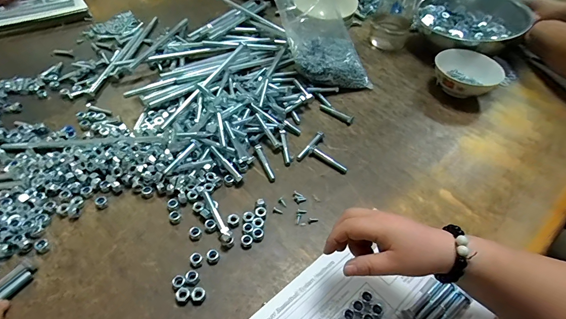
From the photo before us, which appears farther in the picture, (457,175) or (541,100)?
(541,100)

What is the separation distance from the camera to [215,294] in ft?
1.29

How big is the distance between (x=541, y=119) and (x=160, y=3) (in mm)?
951

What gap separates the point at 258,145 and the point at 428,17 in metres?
0.56

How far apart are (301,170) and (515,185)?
1.170ft

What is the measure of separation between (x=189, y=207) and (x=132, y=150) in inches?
5.19

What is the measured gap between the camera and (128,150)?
50.9cm

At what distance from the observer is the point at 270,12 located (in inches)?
35.29

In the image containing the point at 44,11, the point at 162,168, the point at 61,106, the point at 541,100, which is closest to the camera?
the point at 162,168

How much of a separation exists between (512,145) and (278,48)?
20.21 inches

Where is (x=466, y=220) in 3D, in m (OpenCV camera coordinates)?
(0.278, 0.092, 0.486)

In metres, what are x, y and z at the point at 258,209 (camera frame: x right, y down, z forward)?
(-0.035, 0.072, 0.470)

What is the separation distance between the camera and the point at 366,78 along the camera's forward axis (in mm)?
688

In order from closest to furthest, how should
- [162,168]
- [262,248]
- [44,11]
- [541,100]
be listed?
[262,248] < [162,168] < [541,100] < [44,11]

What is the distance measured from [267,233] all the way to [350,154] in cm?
20.9

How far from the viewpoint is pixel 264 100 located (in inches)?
24.12

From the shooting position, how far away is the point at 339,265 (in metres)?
0.41

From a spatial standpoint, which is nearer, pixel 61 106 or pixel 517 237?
pixel 517 237

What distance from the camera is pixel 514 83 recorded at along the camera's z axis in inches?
29.00

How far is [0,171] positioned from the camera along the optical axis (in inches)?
19.54

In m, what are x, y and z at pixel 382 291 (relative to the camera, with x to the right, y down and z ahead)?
(0.124, 0.164, 0.397)

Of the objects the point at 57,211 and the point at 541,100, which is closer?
the point at 57,211

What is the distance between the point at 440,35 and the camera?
0.72 meters
